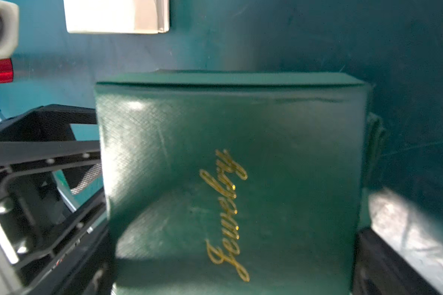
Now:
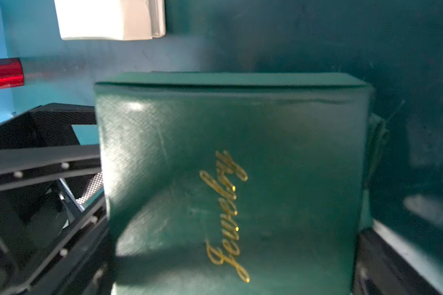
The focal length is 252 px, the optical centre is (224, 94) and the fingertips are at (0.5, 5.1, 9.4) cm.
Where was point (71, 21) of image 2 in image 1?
[80, 15]
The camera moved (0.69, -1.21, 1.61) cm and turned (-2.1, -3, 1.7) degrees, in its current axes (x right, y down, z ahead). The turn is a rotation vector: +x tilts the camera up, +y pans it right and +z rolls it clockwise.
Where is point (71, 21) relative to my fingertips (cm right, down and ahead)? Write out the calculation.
In image 1: (80, 15)
Lens distortion: small
Without the rotation = (80, 15) rotated by (2.1, 3, -1.7) degrees = (93, 11)
Shift in x = 93 − 71 = 22 px
Pixels from centre = 93 − 224 = -131 px
Depth = (focal length × move right − pixels from centre × move ahead) / shift = (252 × 0.69 − (-131) × 1.61) / 22 = (173.88 − (-210.91)) / 22 = 384.79 / 22 = 17.5 cm
Right of the camera ≈ -10.6 cm
Down from the camera ≈ -4.7 cm
Offset = (right, down, depth) − fingertips = (-10.6, -4.7, 17.5) − (0.5, 5.1, 9.4) = (-11.1, -9.8, 8.1) cm
Would the fingertips close on that exact spot? no
